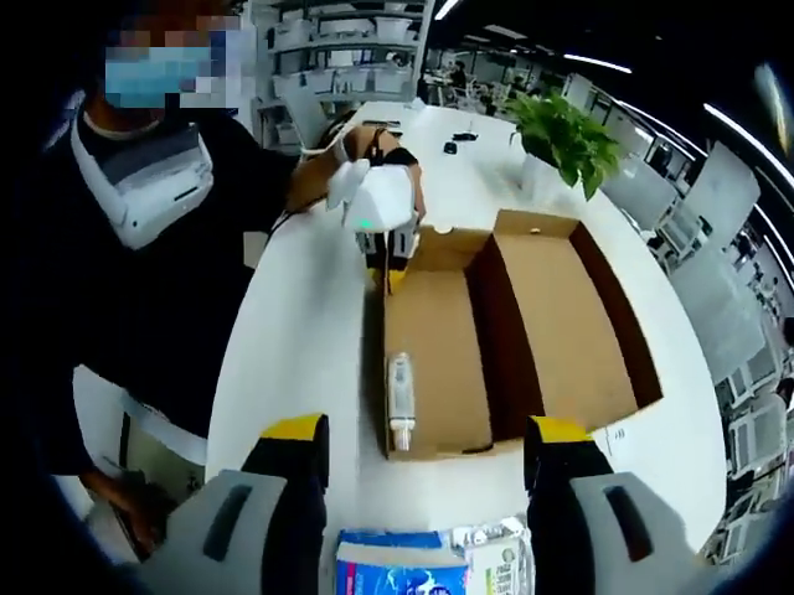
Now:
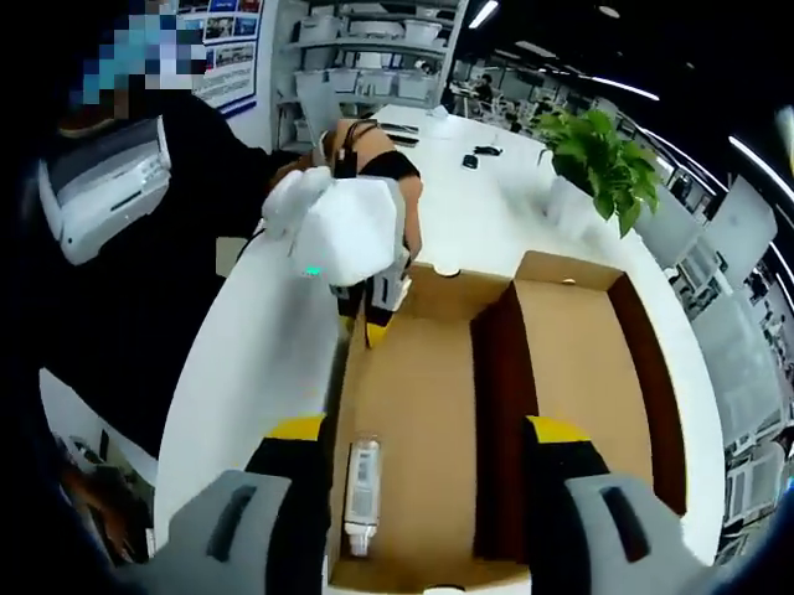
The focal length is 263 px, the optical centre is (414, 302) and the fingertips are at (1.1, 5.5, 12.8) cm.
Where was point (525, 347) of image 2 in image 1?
[508, 282]
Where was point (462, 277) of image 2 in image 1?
[454, 233]
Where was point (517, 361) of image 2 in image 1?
[503, 293]
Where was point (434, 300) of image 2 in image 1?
[436, 253]
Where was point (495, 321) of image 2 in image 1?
[482, 265]
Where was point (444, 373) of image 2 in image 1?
[449, 309]
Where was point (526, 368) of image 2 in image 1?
[511, 299]
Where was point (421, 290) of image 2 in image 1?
[425, 247]
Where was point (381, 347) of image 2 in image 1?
[399, 293]
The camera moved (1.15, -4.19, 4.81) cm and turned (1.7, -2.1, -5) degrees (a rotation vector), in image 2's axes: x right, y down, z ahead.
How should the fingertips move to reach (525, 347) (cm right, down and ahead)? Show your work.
Match in image 1: (508, 282)
Lens distortion: too large to triangulate
Depth by eye ≈ 26.0 cm
Right of the camera ≈ 11.8 cm
Down from the camera ≈ 4.9 cm
From the fingertips = (right, down, depth) - fingertips = (11.8, 4.9, 26.0) - (1.1, 5.5, 12.8) = (10.7, -0.6, 13.2) cm
Would closing now pinch that exact spot? no
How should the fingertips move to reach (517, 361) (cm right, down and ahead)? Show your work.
Match in image 1: (503, 293)
Lens distortion: too large to triangulate
Depth by eye ≈ 26.7 cm
Right of the camera ≈ 11.3 cm
Down from the camera ≈ 6.5 cm
From the fingertips = (right, down, depth) - fingertips = (11.3, 6.5, 26.7) - (1.1, 5.5, 12.8) = (10.2, 1.0, 13.9) cm
Would closing now pinch that exact spot? no
